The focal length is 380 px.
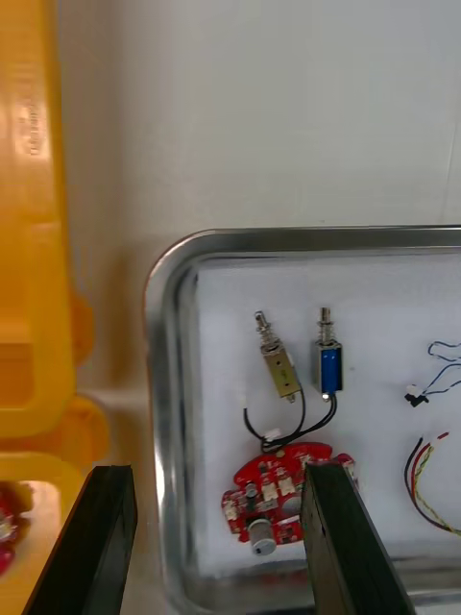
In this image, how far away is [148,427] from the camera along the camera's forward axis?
0.239 metres

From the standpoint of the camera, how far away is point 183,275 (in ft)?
0.674

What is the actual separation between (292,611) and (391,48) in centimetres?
35.1

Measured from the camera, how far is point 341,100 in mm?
206

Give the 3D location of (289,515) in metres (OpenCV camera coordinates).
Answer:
(0.046, 0.148, 0.255)

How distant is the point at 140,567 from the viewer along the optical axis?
0.853 ft

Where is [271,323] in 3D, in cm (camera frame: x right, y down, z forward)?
(3.0, 1.5, 22.9)

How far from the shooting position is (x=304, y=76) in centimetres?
20.1

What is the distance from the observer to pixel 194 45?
0.634ft

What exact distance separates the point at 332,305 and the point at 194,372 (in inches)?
3.70

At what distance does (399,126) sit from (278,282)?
111 mm

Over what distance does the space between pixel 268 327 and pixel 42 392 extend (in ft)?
0.413

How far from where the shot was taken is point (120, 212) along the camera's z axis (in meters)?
0.209

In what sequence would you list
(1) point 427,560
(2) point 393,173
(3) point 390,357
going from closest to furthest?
1. (2) point 393,173
2. (3) point 390,357
3. (1) point 427,560

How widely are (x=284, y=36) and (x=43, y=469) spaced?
244 mm

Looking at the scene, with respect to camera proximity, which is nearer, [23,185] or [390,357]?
[23,185]

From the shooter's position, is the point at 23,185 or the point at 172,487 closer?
the point at 23,185

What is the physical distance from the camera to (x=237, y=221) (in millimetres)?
215

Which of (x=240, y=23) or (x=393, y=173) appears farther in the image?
(x=393, y=173)

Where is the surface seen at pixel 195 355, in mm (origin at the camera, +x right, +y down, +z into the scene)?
(-16, 34, 229)

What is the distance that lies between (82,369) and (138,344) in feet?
0.124

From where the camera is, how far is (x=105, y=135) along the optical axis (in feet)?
0.654

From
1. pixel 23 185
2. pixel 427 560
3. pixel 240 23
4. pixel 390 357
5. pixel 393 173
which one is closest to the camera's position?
pixel 23 185
